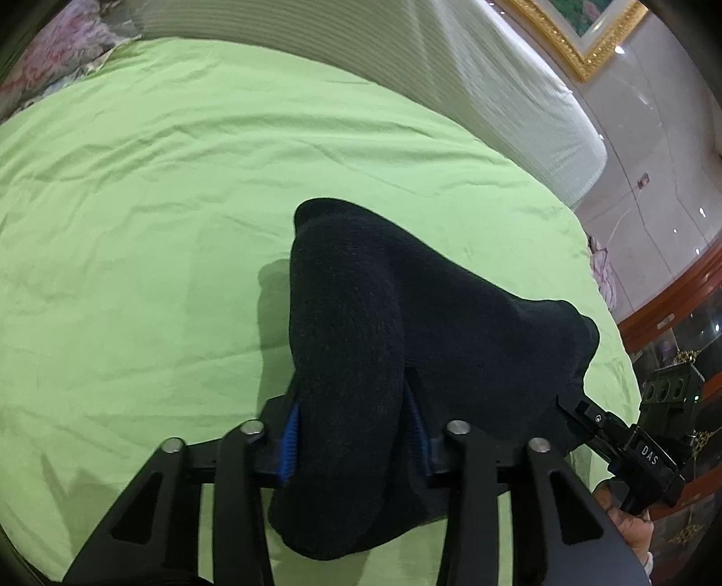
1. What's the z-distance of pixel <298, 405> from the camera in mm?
Somewhere near 92 mm.
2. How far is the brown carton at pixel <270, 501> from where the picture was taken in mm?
I don't see any brown carton in this image.
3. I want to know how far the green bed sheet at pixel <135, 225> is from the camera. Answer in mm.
138 mm from the camera.
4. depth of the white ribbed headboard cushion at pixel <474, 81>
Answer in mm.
Roughly 394 mm.
